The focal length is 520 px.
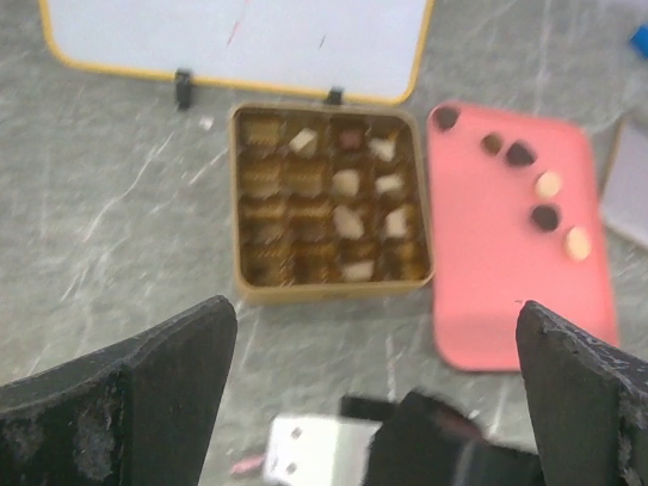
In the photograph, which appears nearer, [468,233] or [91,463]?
[91,463]

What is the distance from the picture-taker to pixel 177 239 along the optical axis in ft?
1.654

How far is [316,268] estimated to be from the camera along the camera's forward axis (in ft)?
1.671

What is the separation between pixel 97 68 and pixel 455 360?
451mm

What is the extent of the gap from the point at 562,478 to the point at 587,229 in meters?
0.558

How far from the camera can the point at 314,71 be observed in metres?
0.535

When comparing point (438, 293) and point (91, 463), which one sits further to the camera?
point (438, 293)

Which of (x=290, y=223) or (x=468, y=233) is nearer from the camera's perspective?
(x=290, y=223)

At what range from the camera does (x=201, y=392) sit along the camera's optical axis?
0.128m

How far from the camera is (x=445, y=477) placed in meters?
0.221

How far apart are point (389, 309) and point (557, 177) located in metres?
0.278

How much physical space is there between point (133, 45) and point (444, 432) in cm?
45.6

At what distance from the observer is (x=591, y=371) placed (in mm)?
87

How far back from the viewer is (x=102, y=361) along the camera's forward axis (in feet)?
0.330

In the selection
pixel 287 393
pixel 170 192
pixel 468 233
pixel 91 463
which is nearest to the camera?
pixel 91 463

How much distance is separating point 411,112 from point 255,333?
1.002 feet

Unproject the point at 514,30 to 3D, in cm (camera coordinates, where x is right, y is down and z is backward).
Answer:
(25.7, -28.6, -66.4)

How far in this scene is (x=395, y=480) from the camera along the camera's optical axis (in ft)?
0.801

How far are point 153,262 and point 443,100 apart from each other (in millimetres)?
371

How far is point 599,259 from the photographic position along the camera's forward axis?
57.4cm

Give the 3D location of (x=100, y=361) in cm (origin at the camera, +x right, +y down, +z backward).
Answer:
(-4.1, 2.2, -10.1)

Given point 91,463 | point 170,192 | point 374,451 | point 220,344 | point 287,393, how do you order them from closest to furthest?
point 91,463 → point 220,344 → point 374,451 → point 287,393 → point 170,192

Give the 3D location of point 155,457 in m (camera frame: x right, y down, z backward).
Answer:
(-0.033, 0.042, -0.106)
